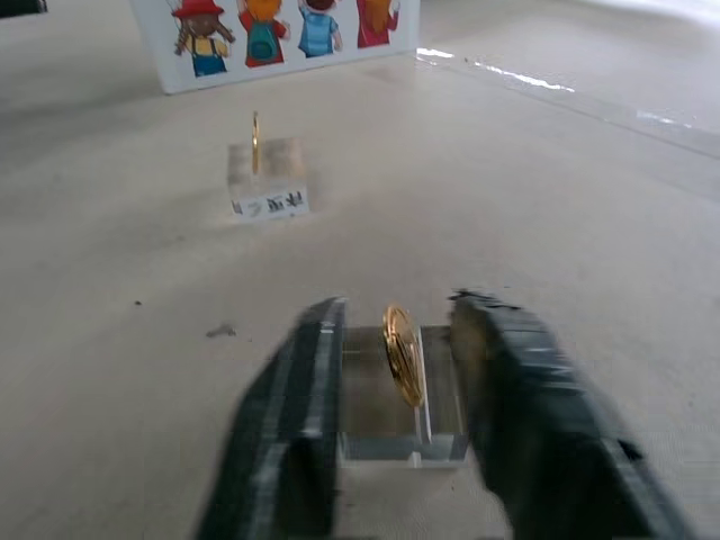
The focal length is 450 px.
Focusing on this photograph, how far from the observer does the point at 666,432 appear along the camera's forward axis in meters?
0.106

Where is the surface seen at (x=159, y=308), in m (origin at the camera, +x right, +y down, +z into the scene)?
(-0.062, 0.012, 0.142)

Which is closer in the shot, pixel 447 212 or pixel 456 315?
pixel 456 315

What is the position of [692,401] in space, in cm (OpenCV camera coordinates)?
(8.7, 3.3, 11.2)

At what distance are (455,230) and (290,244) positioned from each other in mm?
61

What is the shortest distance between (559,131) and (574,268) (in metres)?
0.102

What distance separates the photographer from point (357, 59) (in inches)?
11.85

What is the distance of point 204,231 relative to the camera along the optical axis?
0.562 feet

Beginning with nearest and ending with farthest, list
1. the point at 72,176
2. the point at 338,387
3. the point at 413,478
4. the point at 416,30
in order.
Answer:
the point at 338,387 → the point at 413,478 → the point at 72,176 → the point at 416,30

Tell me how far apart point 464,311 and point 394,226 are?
3.43 inches

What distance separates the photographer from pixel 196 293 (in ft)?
0.482

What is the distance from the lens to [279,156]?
181 millimetres

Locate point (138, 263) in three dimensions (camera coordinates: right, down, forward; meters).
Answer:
(-0.076, -0.002, 0.158)

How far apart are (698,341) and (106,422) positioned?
0.541 feet

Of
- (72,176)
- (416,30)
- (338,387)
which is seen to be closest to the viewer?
(338,387)

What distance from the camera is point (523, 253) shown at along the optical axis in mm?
155

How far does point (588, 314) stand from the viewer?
0.440 feet

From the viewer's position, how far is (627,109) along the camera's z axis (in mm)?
233

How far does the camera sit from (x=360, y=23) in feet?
0.941

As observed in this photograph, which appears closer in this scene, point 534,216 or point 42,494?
point 42,494

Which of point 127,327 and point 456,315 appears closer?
point 456,315

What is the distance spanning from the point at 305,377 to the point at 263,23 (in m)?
0.260

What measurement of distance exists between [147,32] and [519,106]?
0.689 feet
